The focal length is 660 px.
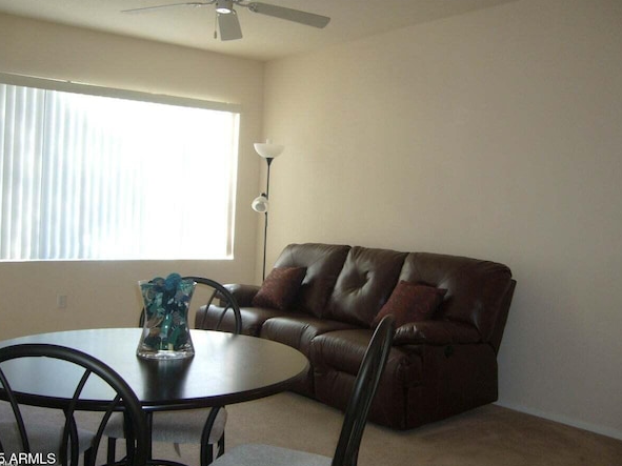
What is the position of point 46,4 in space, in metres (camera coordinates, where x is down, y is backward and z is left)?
(-1.62, -4.66, 1.87)

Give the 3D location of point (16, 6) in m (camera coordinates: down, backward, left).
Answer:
(-1.64, -4.75, 2.13)

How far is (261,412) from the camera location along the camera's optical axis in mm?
3950

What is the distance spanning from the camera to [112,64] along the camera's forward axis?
18.0 ft

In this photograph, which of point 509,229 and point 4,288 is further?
point 4,288

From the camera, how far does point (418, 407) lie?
361cm

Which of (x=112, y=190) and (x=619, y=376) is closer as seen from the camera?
(x=619, y=376)

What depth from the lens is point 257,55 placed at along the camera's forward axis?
6072mm

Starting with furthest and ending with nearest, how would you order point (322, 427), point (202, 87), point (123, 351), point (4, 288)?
point (202, 87), point (4, 288), point (322, 427), point (123, 351)

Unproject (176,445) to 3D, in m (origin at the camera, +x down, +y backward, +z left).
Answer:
(0.84, -2.62, 0.53)

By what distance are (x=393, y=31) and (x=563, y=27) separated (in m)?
1.41

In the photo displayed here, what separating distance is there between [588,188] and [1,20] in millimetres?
4328

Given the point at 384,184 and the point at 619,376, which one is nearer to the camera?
the point at 619,376

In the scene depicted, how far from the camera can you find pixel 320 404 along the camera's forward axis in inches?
164

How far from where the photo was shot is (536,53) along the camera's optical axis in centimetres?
414

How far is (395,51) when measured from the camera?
5040 millimetres

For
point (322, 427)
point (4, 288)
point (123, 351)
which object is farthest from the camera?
point (4, 288)

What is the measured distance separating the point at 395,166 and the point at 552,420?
2102 millimetres

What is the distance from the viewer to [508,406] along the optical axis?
426cm

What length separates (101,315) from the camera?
18.1ft

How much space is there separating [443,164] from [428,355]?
158 cm

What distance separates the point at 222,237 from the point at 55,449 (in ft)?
14.1

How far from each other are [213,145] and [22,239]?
6.21ft
